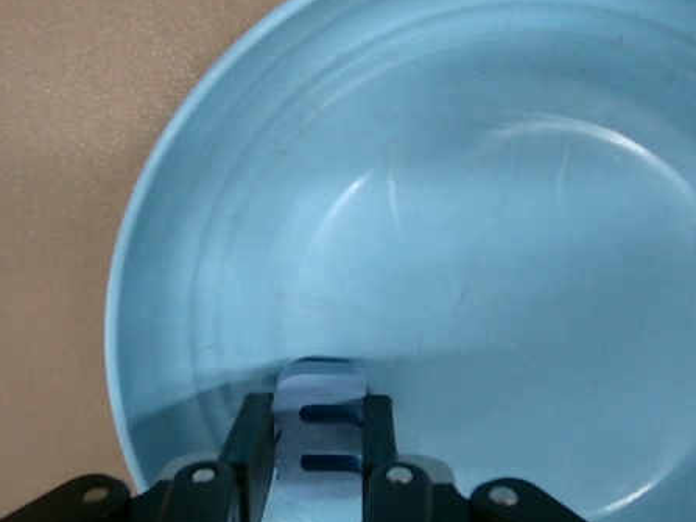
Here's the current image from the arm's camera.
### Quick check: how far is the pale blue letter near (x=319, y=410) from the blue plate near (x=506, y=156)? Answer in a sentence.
The vector from the pale blue letter near (x=319, y=410) to the blue plate near (x=506, y=156) has a length of 7.9 cm.

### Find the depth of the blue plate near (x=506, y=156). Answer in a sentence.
From the look of it, the blue plate near (x=506, y=156) is 14.8 cm from the camera.

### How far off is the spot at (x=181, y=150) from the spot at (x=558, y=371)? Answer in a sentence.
Going straight from the spot at (x=558, y=371) to the spot at (x=181, y=150) covers 11.2 cm.

